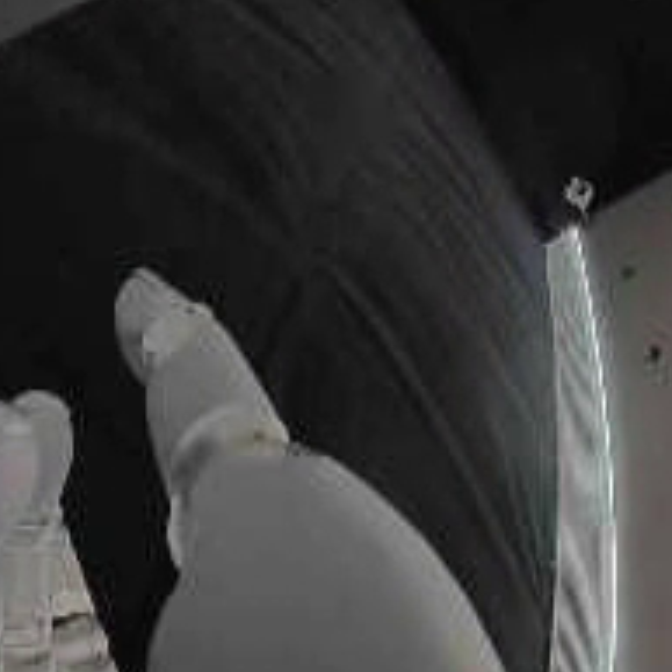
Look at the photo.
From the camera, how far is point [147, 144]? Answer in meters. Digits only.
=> 0.84
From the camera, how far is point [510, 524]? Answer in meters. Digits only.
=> 1.43
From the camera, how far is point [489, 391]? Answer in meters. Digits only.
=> 1.56
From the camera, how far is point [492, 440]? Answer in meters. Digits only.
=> 1.48
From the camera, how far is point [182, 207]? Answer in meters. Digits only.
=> 0.85
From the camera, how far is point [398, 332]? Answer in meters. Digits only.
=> 1.23
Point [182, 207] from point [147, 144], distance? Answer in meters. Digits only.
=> 0.12
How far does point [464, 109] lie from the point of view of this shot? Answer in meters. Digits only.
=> 2.52
